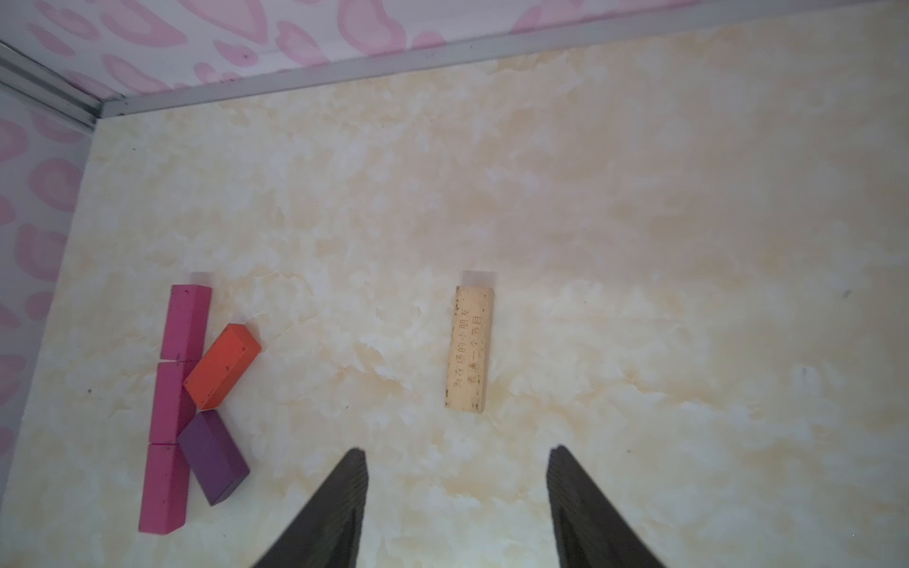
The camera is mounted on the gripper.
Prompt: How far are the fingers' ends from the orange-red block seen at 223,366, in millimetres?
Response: About 242 millimetres straight-line.

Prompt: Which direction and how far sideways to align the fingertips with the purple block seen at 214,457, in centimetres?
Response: Approximately 18.3 centimetres to the left.

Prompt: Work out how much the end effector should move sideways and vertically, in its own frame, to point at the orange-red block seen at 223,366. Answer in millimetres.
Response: Move 183 millimetres to the left and 80 millimetres down.

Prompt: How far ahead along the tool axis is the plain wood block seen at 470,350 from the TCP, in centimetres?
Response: About 10.7 centimetres along the axis.

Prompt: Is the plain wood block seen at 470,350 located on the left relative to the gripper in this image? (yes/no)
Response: no

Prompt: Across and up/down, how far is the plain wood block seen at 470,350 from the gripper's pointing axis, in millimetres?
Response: The sideways and vertical offset from the gripper's axis to the plain wood block seen at 470,350 is 12 millimetres to the right and 41 millimetres down.

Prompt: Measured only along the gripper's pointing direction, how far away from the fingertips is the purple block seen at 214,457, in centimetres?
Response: Still 9.9 centimetres.

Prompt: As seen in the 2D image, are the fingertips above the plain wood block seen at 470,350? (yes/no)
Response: No.

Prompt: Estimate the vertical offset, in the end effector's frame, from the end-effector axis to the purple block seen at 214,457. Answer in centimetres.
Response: The up/down move of the end effector in its own frame that lines it up with the purple block seen at 214,457 is 13.2 centimetres down.

